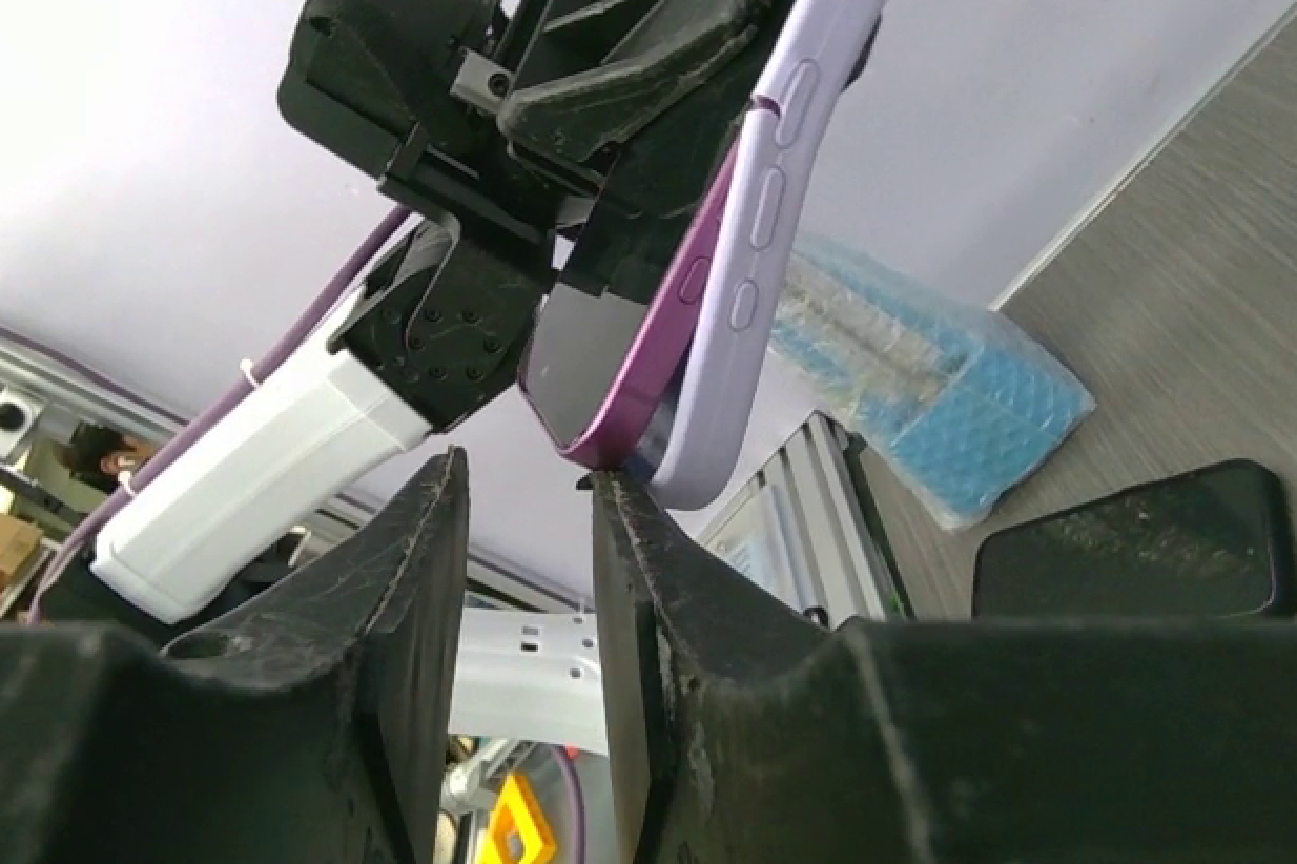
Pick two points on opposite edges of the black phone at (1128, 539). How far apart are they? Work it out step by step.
Actual span: about 14.5 cm
Edges: (986, 539), (1291, 539)
Span in pixels = 1291 - 986 = 305 px
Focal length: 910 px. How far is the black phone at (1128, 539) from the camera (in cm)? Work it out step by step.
Depth = focal length * actual span / span in pixels = 910 * 14.5 / 305 = 43.3 cm
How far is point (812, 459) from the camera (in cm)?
72.1
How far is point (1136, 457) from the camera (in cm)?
44.7
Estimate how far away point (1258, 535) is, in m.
0.36
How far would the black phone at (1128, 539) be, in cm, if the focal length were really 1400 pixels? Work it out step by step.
Depth = focal length * actual span / span in pixels = 1400 * 14.5 / 305 = 66.6 cm
